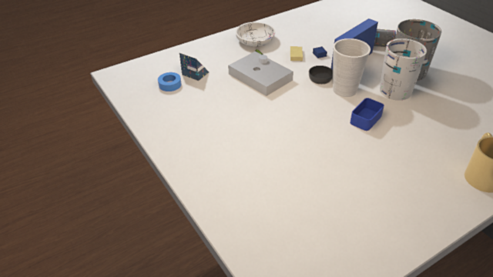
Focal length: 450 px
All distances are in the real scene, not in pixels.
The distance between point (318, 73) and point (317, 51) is 85 mm.
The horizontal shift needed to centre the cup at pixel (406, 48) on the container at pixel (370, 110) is 137 mm.
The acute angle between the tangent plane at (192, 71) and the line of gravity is 0 deg.
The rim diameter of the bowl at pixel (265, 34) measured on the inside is 101 mm.
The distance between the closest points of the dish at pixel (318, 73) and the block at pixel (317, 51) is 59 mm.
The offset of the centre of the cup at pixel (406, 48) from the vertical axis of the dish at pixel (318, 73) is 179 mm.
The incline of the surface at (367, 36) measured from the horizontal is 90 deg.
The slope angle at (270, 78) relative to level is 0 deg.
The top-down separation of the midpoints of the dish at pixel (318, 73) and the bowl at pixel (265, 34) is 242 mm.
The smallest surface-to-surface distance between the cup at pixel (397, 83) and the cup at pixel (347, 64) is 36 mm.
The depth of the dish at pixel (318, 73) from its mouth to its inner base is 15 mm.
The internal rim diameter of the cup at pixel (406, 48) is 78 mm.
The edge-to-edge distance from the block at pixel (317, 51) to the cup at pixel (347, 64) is 118 mm.
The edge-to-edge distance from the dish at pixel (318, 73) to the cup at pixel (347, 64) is 12 mm.
